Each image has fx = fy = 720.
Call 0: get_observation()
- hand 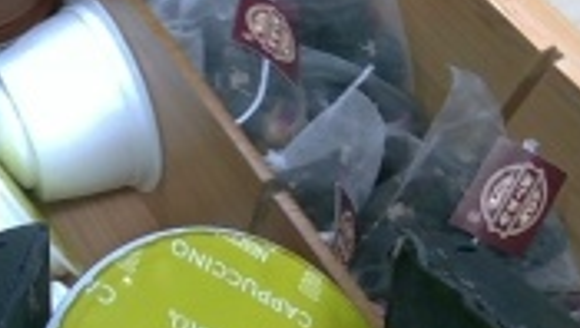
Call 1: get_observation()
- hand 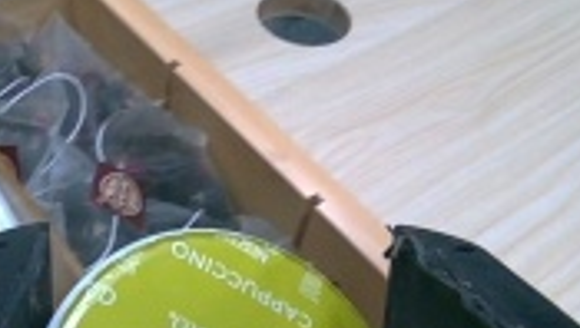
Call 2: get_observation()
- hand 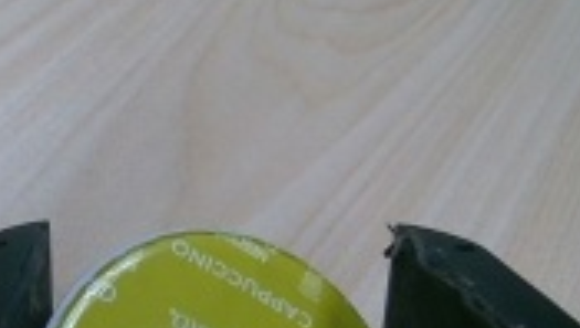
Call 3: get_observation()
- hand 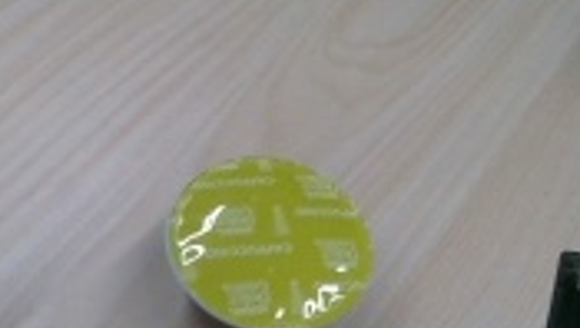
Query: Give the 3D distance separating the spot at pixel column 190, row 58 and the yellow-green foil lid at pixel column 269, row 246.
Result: Around 11.2 cm, point to point.
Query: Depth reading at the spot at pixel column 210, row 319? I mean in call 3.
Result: The camera is 20.9 cm from the spot at pixel column 210, row 319.
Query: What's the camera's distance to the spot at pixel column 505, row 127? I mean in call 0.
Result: The camera is 17.3 cm from the spot at pixel column 505, row 127.
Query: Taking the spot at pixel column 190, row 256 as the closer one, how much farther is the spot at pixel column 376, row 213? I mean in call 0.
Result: by 8.6 cm
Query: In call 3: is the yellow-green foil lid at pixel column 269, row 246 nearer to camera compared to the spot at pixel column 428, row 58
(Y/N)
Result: Y.
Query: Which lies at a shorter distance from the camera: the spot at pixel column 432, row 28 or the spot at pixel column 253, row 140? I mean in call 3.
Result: Closer: the spot at pixel column 253, row 140
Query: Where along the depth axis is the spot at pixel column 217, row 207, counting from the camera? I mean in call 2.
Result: The depth is 14.8 cm.
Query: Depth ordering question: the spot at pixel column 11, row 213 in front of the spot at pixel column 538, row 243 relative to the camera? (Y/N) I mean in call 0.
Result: Y.
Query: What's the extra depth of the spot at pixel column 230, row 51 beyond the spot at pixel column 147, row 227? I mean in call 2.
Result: Looks like 3.6 cm.
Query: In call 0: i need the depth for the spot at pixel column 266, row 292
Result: Around 8.3 cm.
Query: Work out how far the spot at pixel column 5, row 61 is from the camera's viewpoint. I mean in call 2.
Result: I'd estimate 15.0 cm.
